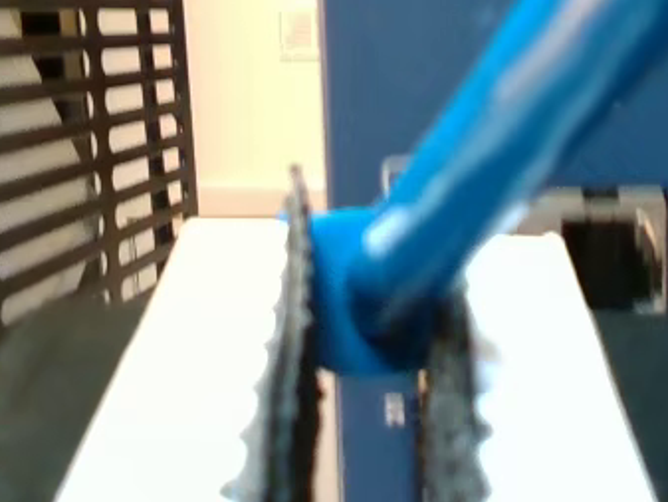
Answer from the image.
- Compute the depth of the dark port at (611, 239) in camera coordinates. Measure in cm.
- 11.8 cm.
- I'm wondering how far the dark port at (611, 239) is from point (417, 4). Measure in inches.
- Close to 1.2 in.
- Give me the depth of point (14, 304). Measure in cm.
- The camera is 38.3 cm from point (14, 304).
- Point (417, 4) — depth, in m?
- 0.117 m.
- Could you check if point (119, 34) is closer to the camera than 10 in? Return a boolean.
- False
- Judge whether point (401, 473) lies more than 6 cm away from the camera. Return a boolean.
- True
